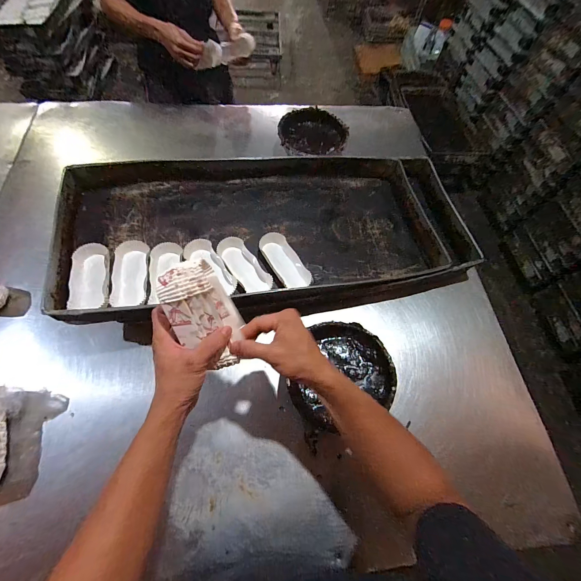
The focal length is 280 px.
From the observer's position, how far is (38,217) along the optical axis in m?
0.74

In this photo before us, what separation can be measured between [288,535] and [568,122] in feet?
7.03

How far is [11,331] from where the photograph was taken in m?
0.61

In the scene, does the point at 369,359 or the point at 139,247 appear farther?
the point at 139,247

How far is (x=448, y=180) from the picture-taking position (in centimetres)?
208.6

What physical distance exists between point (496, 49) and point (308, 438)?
8.924 feet

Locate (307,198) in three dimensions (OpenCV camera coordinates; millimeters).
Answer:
(47, -255, 773)

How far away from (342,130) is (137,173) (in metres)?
0.59

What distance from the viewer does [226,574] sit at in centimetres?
44.7

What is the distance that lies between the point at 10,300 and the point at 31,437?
1.014 feet

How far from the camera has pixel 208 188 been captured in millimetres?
724

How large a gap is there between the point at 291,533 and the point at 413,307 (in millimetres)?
515

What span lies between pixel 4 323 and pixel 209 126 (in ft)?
2.50

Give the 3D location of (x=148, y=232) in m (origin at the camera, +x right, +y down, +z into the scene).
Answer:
(-0.330, -0.136, 0.653)

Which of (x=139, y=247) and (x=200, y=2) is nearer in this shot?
(x=139, y=247)

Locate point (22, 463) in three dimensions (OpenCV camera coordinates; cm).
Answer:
(-47.9, 31.0, 50.2)

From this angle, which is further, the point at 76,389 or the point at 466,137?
the point at 466,137

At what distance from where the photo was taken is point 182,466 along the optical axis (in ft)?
1.66

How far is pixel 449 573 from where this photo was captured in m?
0.37

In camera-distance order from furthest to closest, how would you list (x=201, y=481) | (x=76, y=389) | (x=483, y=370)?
(x=483, y=370)
(x=76, y=389)
(x=201, y=481)

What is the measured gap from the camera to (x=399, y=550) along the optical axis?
414mm

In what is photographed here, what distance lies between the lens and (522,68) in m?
1.74

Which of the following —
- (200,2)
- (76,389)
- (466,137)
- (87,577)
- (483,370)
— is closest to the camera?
(87,577)
